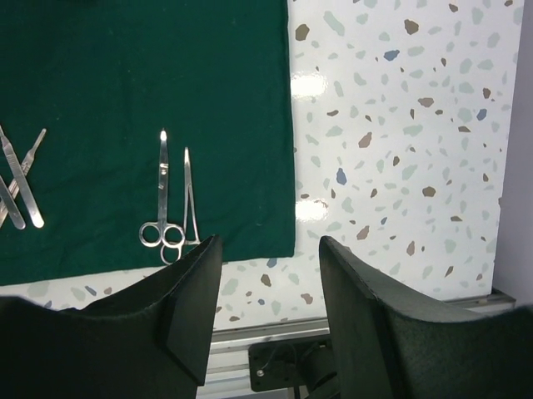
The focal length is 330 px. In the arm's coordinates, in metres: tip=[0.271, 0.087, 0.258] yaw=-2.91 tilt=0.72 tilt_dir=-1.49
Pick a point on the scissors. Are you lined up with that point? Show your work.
Scissors: pixel (161, 224)
Spot straight below the gripper: (245, 186)
Error right in the image ≈ -0.098 m
Error up in the image ≈ -0.044 m
Image right, in the arm's axes = (cos(yaw), sin(yaw)) = (cos(-2.91), sin(-2.91)) = (-0.973, -0.230)
Image up, in the arm's axes = (-sin(yaw), cos(yaw)) = (0.230, -0.973)
Move = error right * image right + error up * image up = -0.098 * (-0.973, -0.230) + (-0.044) * (0.230, -0.973) = (0.085, 0.065) m
Goal = tip + move = (0.271, 0.087) + (0.085, 0.065) = (0.356, 0.152) m
Length of the move = sqrt(0.085^2 + 0.065^2) = 0.107 m
Lined up (within 0.02 m)? 0.107 >= 0.02, so no
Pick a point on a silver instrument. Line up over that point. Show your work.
Silver instrument: pixel (28, 160)
Spot straight below the gripper: (245, 186)
Error right in the image ≈ -0.234 m
Error up in the image ≈ 0.033 m
Image right, in the arm's axes = (cos(yaw), sin(yaw)) = (cos(-2.91), sin(-2.91)) = (-0.973, -0.230)
Image up, in the arm's axes = (-sin(yaw), cos(yaw)) = (0.230, -0.973)
Move = error right * image right + error up * image up = -0.234 * (-0.973, -0.230) + 0.033 * (0.230, -0.973) = (0.235, 0.022) m
Goal = tip + move = (0.271, 0.087) + (0.235, 0.022) = (0.506, 0.109) m
Length of the move = sqrt(0.235^2 + 0.022^2) = 0.236 m
Lined up to begin with (within 0.02 m)? 0.236 >= 0.02, so no
